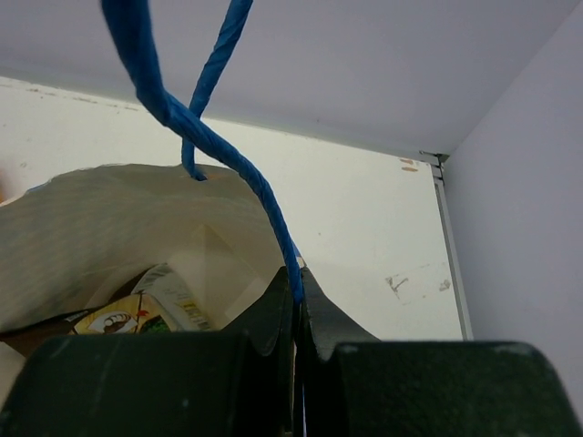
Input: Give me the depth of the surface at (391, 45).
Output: About 0.525 m.
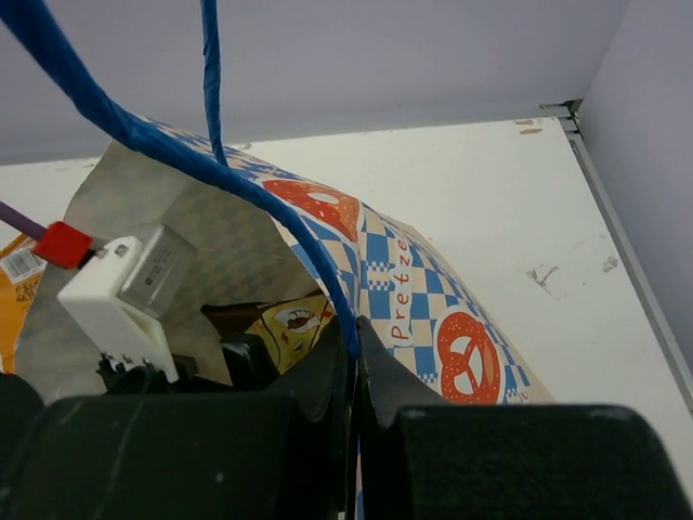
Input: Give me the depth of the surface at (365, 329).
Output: About 0.127 m.
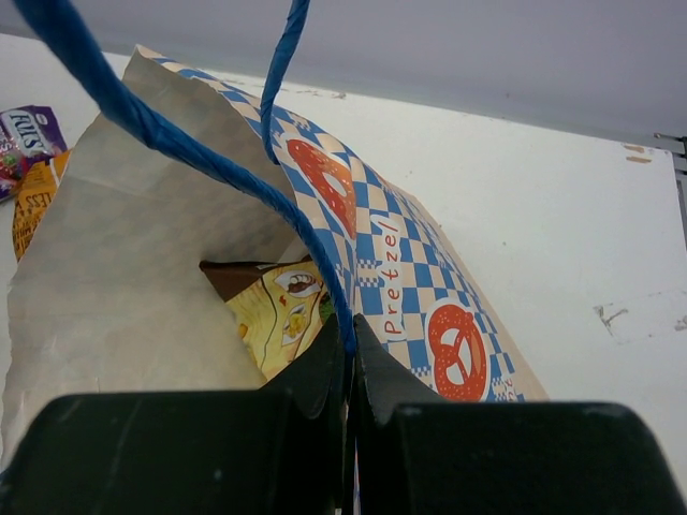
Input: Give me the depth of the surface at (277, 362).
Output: About 0.325 m.
